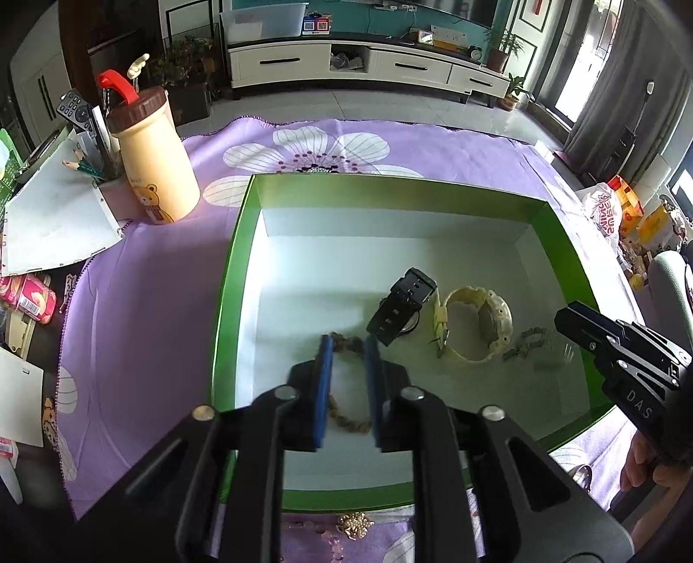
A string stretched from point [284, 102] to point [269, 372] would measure 1.61m.
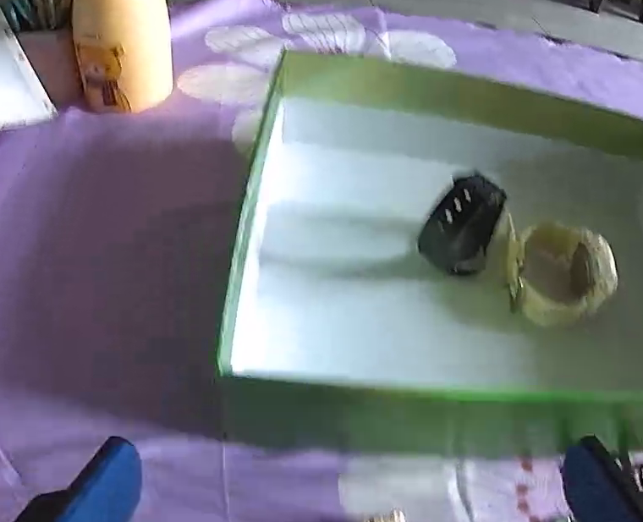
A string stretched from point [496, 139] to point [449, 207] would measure 0.12m.
